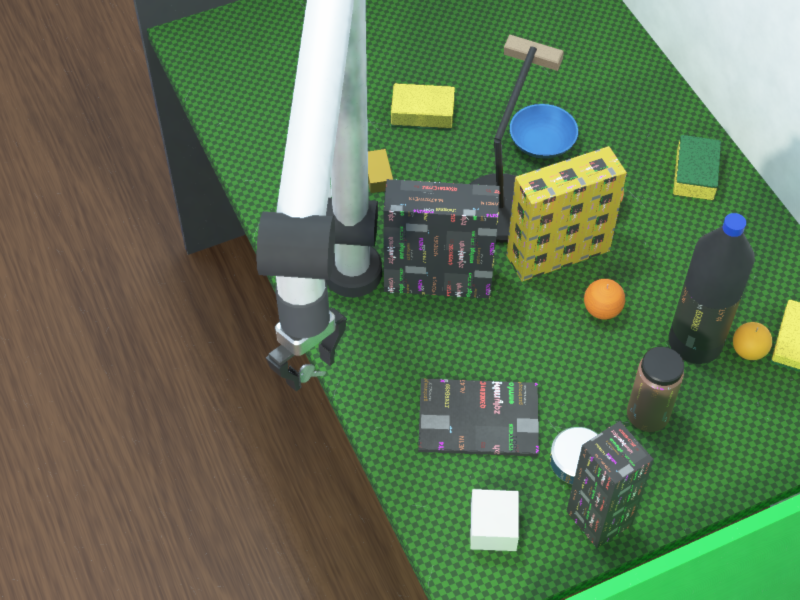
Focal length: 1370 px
the sponge at 697,167 depth (cm)	236
camera depth of the bowl at 543,130 (cm)	246
the jar at 655,389 z-depth (cm)	201
